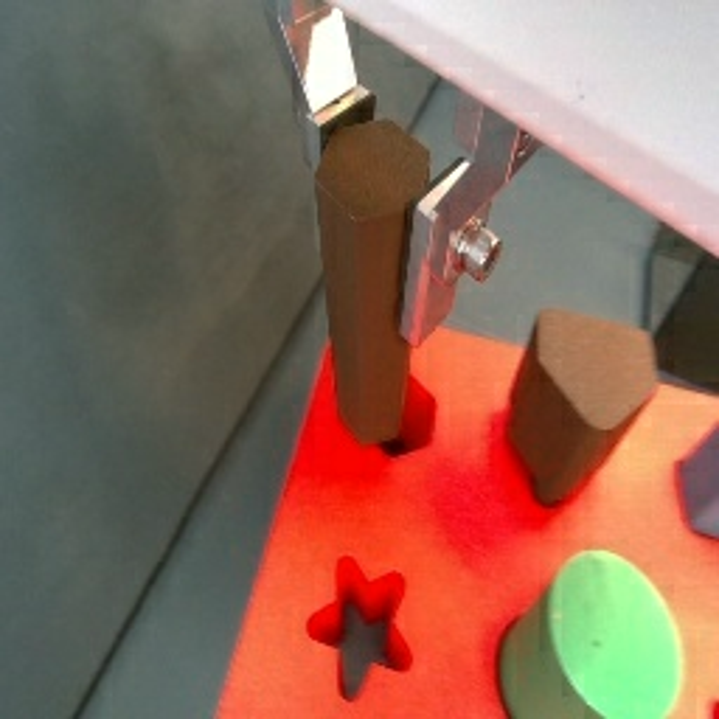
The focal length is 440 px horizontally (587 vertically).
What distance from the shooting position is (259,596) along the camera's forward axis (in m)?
0.166

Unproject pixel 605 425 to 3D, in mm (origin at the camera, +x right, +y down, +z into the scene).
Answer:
(82, 15, 141)

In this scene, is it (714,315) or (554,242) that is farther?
(554,242)

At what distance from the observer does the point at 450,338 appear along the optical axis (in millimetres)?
223

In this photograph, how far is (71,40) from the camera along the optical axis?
0.213 metres

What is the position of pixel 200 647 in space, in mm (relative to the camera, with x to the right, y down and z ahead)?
(-70, 100, 204)

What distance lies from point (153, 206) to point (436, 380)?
0.162m

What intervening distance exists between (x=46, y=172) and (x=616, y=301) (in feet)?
1.114

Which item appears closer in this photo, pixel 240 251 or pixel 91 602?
pixel 91 602

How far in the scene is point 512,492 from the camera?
184 millimetres

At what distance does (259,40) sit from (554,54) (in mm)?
269

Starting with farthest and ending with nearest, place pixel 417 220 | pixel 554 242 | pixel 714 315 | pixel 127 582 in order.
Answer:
pixel 554 242, pixel 714 315, pixel 127 582, pixel 417 220

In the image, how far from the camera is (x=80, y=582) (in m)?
0.194

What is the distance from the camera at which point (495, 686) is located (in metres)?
0.151

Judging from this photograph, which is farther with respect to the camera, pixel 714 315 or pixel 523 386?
pixel 714 315

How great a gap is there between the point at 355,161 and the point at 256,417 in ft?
0.549

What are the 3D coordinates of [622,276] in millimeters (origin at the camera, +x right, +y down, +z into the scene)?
(194, -46, 312)

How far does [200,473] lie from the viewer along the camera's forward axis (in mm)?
236

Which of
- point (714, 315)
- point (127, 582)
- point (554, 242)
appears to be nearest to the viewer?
point (127, 582)

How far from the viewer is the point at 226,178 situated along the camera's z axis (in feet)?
0.862

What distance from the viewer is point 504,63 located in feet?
0.239

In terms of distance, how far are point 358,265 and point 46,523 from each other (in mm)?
165

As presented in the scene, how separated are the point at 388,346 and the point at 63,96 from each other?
0.609 feet
